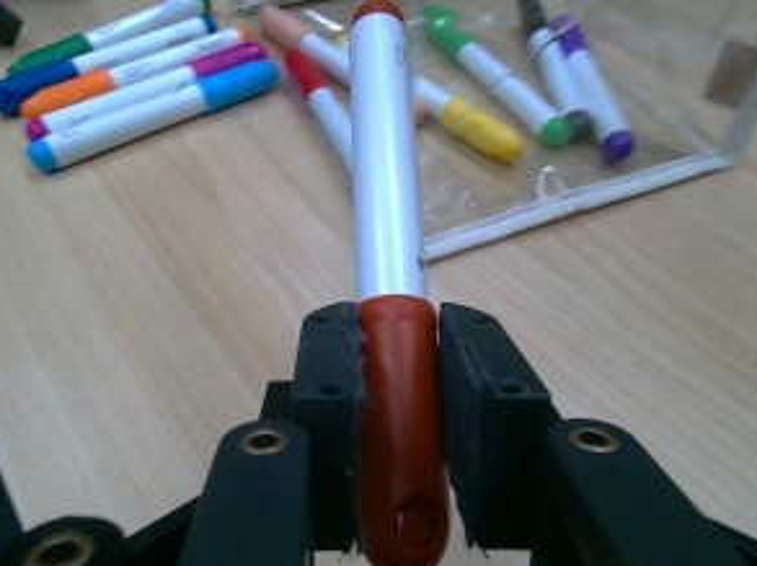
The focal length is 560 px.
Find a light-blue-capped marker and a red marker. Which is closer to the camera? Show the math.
Light-blue-capped marker: pixel (223, 89), depth ≈ 29.5 cm
Red marker: pixel (401, 471), depth ≈ 8.4 cm
Depths: 8.4 < 29.5
Closer to the camera: red marker
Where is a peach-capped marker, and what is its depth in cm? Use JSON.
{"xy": [102, 81], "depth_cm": 29.2}
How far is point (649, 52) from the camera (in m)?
0.359
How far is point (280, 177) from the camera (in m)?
0.274
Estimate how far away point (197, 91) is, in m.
0.290
